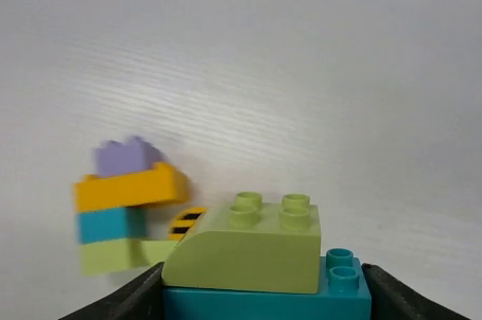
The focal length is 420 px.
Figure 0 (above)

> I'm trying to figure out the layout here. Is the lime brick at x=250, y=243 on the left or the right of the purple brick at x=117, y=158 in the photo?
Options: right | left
right
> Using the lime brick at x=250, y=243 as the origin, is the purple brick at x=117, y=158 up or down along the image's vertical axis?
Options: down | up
up
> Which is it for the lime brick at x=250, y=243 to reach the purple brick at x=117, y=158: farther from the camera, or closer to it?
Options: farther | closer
farther
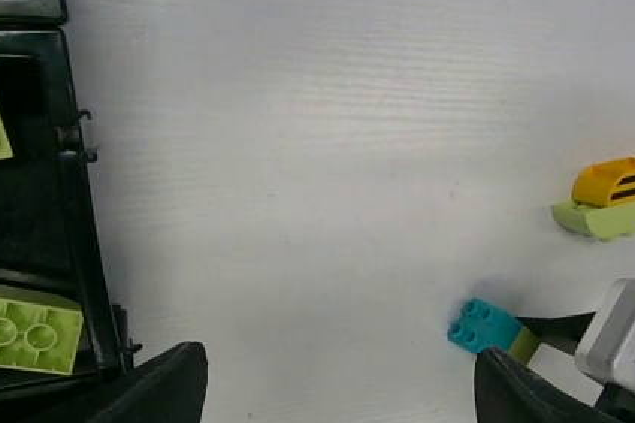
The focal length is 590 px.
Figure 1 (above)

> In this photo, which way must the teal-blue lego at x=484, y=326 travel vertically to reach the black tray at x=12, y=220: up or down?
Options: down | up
up
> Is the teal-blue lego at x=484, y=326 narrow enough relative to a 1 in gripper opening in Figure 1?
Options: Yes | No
No
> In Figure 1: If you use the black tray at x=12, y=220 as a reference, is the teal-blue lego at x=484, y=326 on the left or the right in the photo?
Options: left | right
right
